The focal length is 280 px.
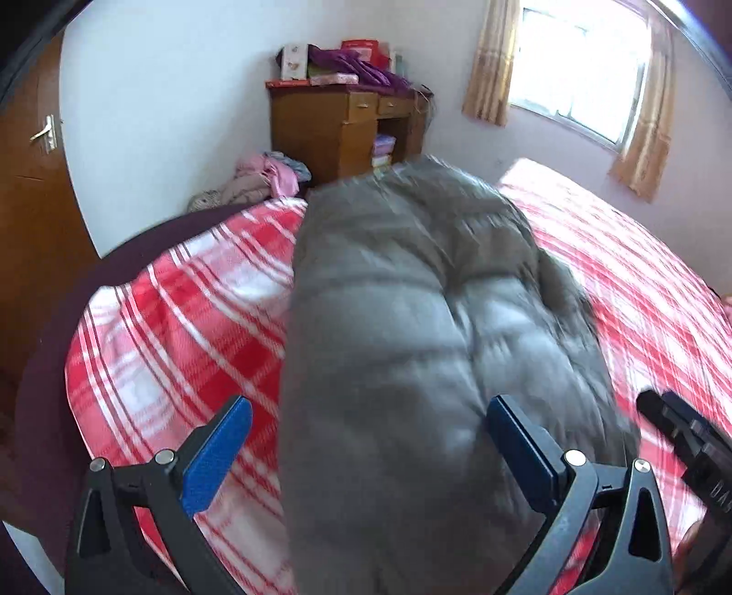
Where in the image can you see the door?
[28,192]

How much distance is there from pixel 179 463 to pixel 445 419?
9.4cm

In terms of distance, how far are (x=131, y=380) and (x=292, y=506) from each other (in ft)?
0.62

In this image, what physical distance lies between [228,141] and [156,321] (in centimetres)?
142.0

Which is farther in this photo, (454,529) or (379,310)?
(379,310)

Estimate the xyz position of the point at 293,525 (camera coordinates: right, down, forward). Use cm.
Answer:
(-3.5, 9.7, 10.0)

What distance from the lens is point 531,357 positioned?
0.406ft

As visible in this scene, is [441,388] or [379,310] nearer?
[441,388]

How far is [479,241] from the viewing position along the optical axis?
0.20m

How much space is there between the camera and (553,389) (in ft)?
0.36

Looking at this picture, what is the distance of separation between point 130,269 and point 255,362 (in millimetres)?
253

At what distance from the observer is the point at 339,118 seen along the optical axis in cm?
112.8

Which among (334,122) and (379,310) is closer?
(379,310)

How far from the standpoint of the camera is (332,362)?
128 mm

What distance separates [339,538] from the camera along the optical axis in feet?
0.29

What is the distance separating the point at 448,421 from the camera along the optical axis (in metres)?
0.10

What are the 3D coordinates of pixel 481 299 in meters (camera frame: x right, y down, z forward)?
(0.068, -0.010, 0.163)

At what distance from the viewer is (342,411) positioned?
0.11 meters
